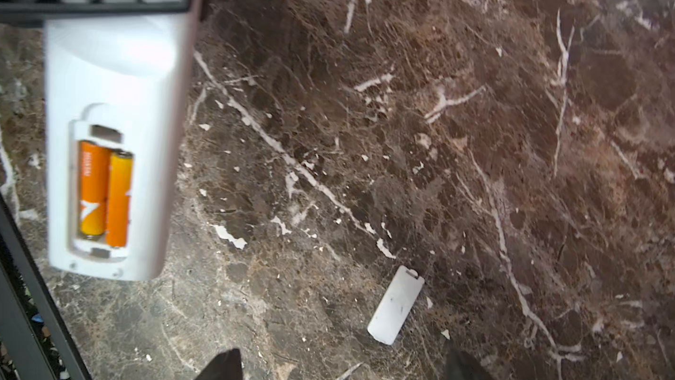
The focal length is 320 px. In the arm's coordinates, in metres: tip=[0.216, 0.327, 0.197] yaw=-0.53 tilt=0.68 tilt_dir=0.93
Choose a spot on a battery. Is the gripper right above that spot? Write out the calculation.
Battery: at (121, 158)
Spot straight below the gripper: (317, 299)
Error right in the image ≈ -0.089 m
Error up in the image ≈ 0.069 m
Image right, in the arm's axes = (cos(yaw), sin(yaw)) = (cos(-0.53), sin(-0.53)) = (0.863, -0.506)
Image up, in the arm's axes = (-sin(yaw), cos(yaw)) = (0.506, 0.863)
Move = error right * image right + error up * image up = -0.089 * (0.863, -0.506) + 0.069 * (0.506, 0.863) = (-0.042, 0.105) m
Target = tip + move = (0.216, 0.327) + (-0.042, 0.105) = (0.174, 0.432) m
Length of the move = sqrt((-0.042)^2 + 0.105^2) = 0.113 m
Lined up (within 0.02 m)? 0.113 >= 0.02, so no
